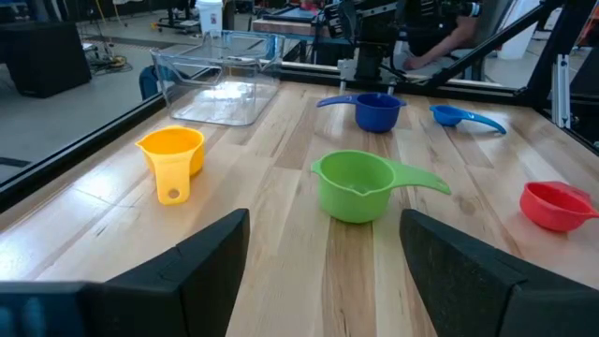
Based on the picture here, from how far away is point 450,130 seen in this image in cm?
53.1

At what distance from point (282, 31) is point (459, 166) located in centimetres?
145.6

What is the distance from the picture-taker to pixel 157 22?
5384 mm

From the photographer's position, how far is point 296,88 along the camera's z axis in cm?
67.5

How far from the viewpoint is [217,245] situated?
0.247 feet

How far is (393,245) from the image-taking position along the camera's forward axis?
0.289 metres

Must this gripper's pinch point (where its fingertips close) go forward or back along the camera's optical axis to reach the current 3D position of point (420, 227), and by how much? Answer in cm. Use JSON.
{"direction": "back", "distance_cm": 1.8}

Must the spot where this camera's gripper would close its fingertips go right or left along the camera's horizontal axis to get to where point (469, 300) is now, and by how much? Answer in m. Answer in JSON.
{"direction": "right", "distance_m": 0.029}

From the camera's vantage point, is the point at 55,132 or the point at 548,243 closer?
the point at 548,243

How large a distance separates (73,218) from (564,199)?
516 millimetres

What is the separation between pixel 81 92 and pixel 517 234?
3.571m

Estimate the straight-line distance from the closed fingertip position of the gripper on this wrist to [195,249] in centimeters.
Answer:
5.1

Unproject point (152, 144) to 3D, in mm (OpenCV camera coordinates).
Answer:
(-181, -32, 365)

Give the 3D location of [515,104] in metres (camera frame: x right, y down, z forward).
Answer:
(0.473, -0.147, 0.664)

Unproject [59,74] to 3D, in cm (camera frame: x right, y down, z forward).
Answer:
(-223.0, -88.7, 276.0)

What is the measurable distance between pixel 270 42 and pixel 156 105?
0.829ft

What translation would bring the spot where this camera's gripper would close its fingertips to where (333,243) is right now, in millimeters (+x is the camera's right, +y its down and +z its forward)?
(20, 50, 178)

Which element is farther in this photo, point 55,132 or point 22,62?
point 22,62

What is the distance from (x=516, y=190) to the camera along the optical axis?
381 millimetres

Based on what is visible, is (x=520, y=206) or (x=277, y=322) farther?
(x=520, y=206)

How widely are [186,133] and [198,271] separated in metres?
0.350

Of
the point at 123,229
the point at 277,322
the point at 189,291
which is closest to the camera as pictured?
the point at 189,291

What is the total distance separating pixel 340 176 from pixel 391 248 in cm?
10.1

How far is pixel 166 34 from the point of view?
5107 mm

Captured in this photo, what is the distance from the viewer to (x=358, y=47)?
0.652 m

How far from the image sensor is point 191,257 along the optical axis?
68mm

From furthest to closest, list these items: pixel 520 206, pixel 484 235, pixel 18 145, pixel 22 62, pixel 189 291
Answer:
pixel 22 62 → pixel 18 145 → pixel 520 206 → pixel 484 235 → pixel 189 291
